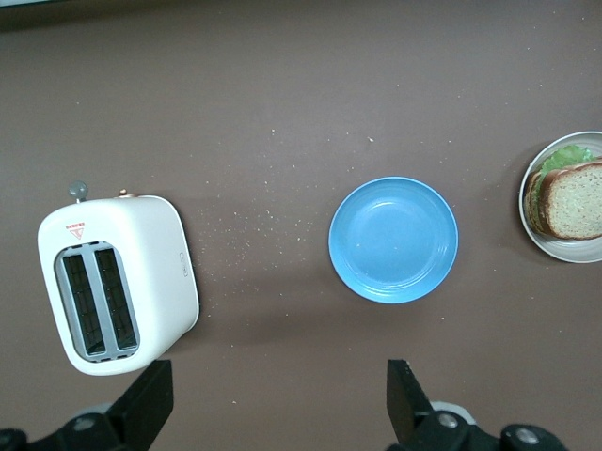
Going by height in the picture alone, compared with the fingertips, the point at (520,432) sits lower.
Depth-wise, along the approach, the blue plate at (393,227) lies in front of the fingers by 42 centimeters.
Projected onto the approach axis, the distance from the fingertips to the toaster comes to 29 centimeters.
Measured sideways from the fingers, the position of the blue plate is 15 centimeters to the right.
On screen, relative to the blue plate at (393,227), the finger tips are lower.
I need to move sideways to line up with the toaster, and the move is 23 centimeters to the left.
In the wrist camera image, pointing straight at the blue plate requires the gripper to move up.
